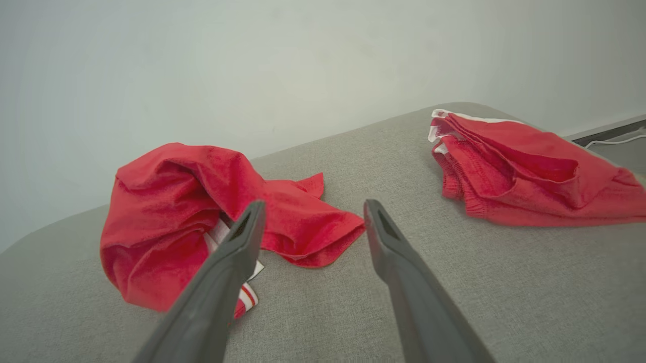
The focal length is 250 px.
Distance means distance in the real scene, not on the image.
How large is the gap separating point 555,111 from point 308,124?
703 mm

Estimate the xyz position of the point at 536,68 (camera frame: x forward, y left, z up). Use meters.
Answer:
(0.603, -0.541, 0.281)

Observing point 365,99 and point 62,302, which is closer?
point 62,302

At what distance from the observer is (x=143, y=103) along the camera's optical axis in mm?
540

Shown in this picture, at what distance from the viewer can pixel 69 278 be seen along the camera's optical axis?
296mm

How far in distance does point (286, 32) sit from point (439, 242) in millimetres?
491

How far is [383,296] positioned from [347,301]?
0.03 meters

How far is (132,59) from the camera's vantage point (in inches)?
19.48

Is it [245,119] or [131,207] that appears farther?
[245,119]

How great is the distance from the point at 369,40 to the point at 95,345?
634 mm

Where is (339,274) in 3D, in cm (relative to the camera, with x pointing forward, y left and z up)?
(22.0, -1.5, -8.4)

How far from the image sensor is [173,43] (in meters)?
0.49

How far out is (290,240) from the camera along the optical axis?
226 mm

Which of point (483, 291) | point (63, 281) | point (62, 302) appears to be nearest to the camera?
point (483, 291)

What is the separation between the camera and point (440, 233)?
0.752 ft

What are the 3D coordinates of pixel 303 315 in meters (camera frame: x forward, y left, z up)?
(0.201, 0.016, -0.111)

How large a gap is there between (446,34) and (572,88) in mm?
426

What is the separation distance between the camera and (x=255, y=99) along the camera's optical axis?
1.850 ft

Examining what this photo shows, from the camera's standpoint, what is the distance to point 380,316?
0.19 m

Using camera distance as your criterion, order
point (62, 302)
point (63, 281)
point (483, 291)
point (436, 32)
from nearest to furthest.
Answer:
point (483, 291) → point (62, 302) → point (63, 281) → point (436, 32)

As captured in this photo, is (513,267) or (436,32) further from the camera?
(436,32)

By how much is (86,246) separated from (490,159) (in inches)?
20.77

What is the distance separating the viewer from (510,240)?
0.21 metres
